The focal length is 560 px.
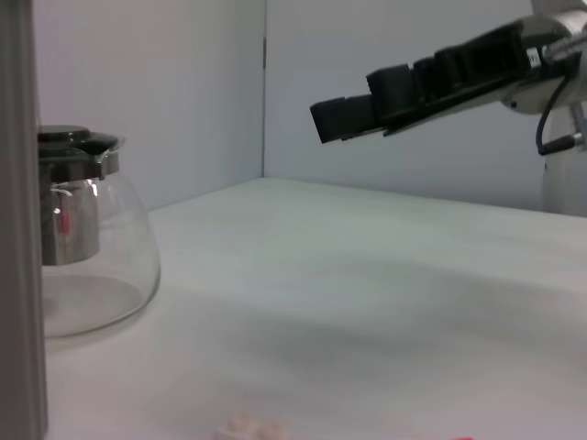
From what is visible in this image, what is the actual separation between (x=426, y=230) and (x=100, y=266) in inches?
14.34

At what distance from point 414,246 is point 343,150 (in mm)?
291

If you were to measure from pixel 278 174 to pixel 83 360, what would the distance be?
0.563 m

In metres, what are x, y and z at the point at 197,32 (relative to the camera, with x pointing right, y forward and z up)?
(-0.109, 0.678, 0.231)

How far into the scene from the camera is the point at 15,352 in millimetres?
210

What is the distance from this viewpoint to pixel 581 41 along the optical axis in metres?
0.286

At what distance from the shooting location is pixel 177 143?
0.675m

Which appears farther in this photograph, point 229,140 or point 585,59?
point 229,140

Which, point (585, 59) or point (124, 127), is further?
point (124, 127)

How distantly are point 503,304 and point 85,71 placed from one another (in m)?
0.428

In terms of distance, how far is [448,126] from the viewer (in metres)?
0.739

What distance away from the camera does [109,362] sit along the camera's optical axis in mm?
325

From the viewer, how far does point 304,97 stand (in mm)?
811

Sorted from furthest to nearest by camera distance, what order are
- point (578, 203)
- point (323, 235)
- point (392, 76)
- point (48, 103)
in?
point (578, 203) > point (323, 235) > point (48, 103) > point (392, 76)

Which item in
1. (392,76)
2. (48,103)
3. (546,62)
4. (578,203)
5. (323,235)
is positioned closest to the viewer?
(392,76)

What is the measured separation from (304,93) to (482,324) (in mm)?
508

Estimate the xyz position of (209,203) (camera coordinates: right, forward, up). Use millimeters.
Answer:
(-97, 692, 25)

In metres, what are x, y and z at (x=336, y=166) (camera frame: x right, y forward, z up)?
(0.071, 0.816, 0.084)

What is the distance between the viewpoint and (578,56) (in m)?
0.299

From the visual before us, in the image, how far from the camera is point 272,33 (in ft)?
2.652

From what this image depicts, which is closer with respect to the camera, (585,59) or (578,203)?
(585,59)

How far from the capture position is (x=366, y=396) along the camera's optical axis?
0.974 ft
